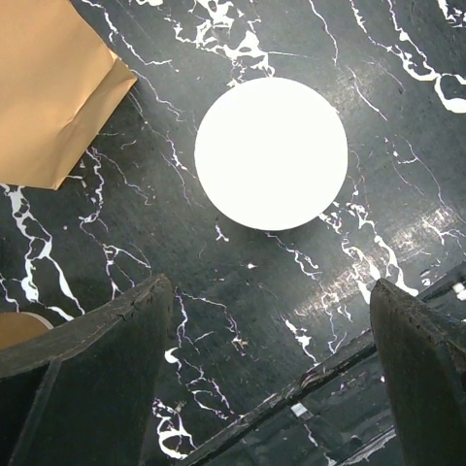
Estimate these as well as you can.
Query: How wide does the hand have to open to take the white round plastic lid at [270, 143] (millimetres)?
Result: 87
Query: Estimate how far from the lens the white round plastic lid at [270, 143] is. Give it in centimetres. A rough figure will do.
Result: 24
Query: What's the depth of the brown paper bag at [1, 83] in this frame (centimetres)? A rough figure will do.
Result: 21
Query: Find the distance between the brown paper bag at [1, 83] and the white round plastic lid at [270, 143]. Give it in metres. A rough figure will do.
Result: 0.14
